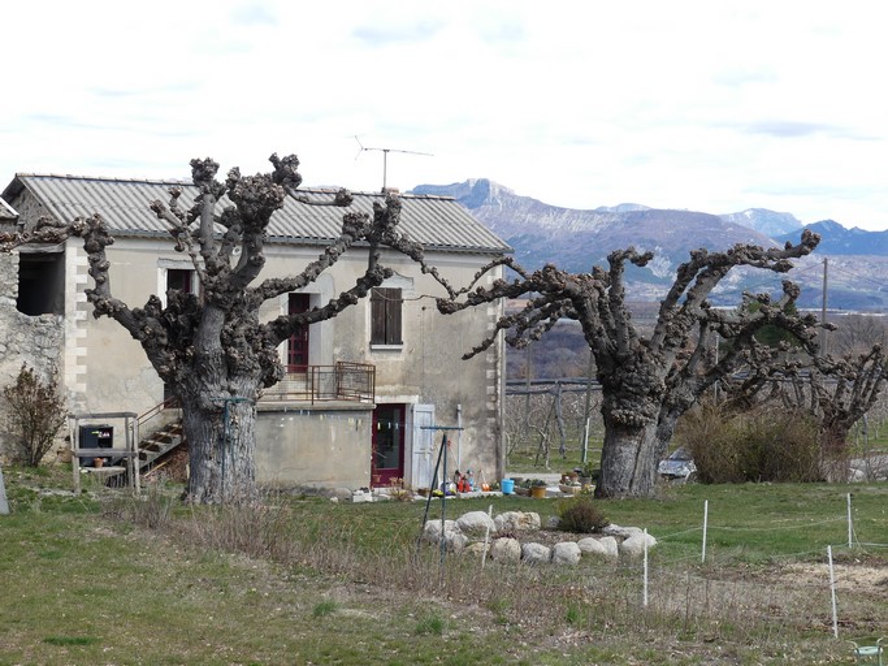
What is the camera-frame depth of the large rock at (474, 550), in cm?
1812.5
